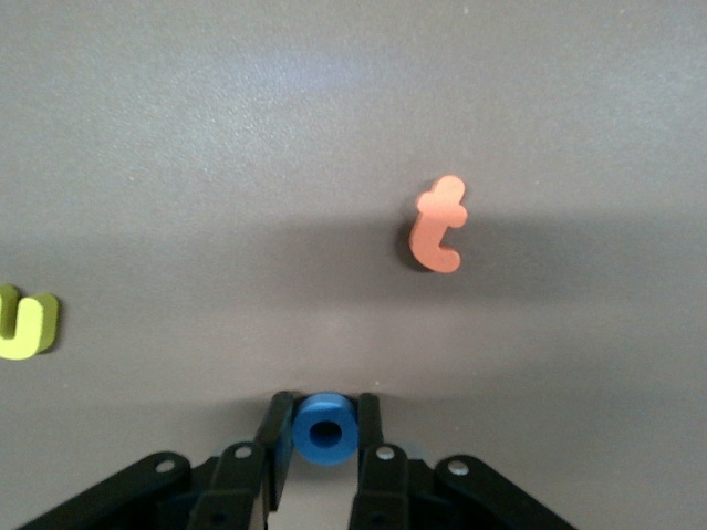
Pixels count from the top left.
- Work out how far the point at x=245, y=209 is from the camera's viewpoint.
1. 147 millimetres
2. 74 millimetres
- 1.
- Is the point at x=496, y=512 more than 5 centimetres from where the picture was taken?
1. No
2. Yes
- 2.
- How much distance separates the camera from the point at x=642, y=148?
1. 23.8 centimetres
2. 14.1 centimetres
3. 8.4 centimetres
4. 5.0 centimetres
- 2.
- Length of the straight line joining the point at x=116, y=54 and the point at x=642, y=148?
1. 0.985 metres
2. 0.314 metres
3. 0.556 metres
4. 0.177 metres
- 4.
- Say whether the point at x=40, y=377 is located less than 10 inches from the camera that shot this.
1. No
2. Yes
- 2.
